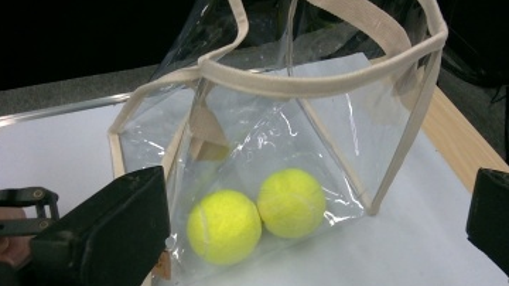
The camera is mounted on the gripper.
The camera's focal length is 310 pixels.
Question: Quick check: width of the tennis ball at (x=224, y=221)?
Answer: 63 millimeters

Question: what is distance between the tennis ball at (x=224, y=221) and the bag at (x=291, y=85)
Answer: 152 millimeters

